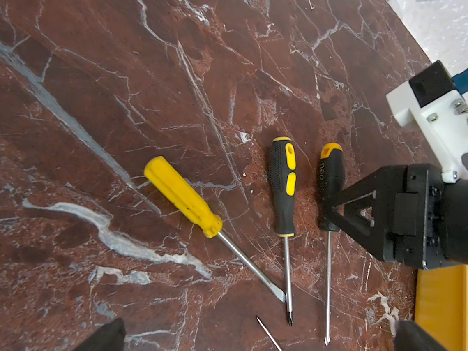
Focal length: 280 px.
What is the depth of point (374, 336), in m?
0.31
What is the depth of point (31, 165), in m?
0.16
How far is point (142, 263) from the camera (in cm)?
18.7
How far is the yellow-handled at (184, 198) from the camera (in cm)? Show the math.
True size ≈ 6.8 cm
Edge pixels: (149, 161), (218, 233)
Size in pixels = √((218 - 149)² + (233 - 161)²) = 100 px
Depth = focal length · true size / size in pixels = 280 · 6.8 / 100 = 19.0 cm
